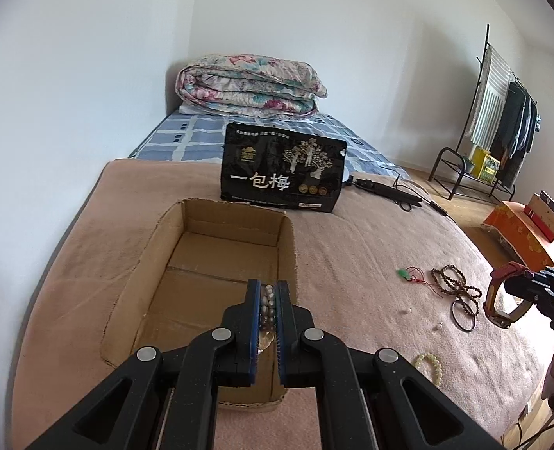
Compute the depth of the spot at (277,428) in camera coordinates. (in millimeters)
177 mm
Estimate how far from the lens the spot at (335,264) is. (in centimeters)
38.0 cm
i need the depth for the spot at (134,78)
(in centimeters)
53.2 cm
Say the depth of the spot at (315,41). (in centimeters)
127.9 cm
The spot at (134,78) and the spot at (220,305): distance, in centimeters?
69.7 cm
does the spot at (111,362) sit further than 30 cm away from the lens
no
